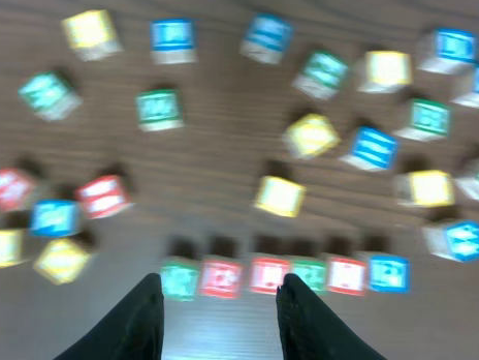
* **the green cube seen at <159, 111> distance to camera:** 30.8 cm.
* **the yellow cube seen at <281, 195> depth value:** 30.4 cm.
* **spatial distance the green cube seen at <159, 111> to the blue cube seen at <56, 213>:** 12.9 cm.
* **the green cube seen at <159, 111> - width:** 3.7 cm.
